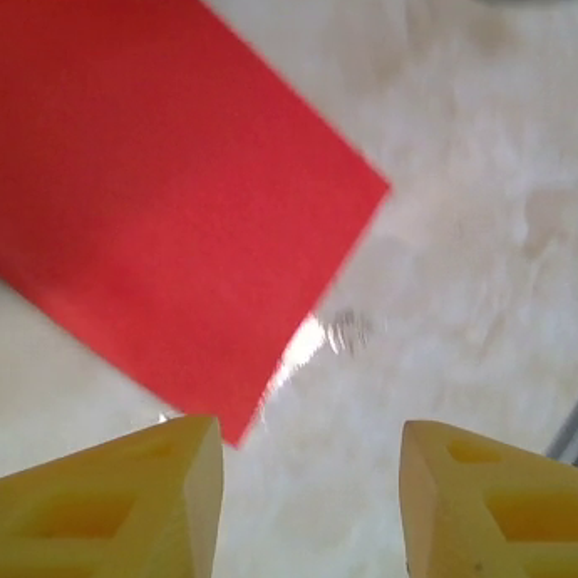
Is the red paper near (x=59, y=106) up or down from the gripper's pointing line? Up
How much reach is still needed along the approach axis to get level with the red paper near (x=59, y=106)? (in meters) 0.09 meters
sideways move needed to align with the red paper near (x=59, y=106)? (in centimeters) Left: 6 centimeters
